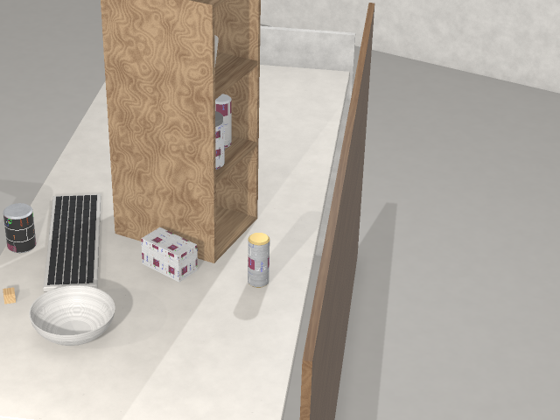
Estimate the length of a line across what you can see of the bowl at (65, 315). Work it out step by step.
Real span ≈ 19.2 cm
Opposite edges: (29, 315), (113, 315)
Span in the image = 113 - 29 = 84 px
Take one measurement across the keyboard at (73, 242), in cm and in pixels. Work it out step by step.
Real span ≈ 12.9 cm
Opposite edges: (48, 241), (98, 243)
Span in the image = √((98 - 48)² + (243 - 241)²) = 50 px
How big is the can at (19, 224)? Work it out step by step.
Real span ≈ 12.5 cm
Opposite edges: (17, 203), (22, 252)
Span in the image = √((22 - 17)² + (252 - 203)²) = 49 px
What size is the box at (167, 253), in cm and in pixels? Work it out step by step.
Real span ≈ 15.8 cm
Opposite edges: (141, 240), (197, 268)
Span in the image = √((197 - 141)² + (268 - 240)²) = 63 px
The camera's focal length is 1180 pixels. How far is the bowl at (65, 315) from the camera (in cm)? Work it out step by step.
Depth = focal length × real span / span in the image = 1180 × 19.2 / 84 = 269.7 cm
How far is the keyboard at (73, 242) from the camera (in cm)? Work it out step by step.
Depth = focal length × real span / span in the image = 1180 × 12.9 / 50 = 304.4 cm
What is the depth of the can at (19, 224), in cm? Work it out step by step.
Depth = focal length × real span / span in the image = 1180 × 12.5 / 49 = 301.0 cm
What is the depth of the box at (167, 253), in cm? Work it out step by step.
Depth = focal length × real span / span in the image = 1180 × 15.8 / 63 = 295.9 cm
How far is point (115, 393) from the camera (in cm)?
256.7
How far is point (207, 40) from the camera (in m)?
2.680
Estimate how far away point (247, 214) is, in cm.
318.1
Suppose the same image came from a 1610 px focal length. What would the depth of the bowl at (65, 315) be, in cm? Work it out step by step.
Depth = focal length × real span / span in the image = 1610 × 19.2 / 84 = 368.0 cm
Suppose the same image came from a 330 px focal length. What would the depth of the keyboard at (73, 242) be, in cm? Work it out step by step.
Depth = focal length × real span / span in the image = 330 × 12.9 / 50 = 85.1 cm
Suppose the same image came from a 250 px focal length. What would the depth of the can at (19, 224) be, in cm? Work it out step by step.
Depth = focal length × real span / span in the image = 250 × 12.5 / 49 = 63.8 cm
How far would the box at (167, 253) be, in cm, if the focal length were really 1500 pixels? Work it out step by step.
Depth = focal length × real span / span in the image = 1500 × 15.8 / 63 = 376.2 cm
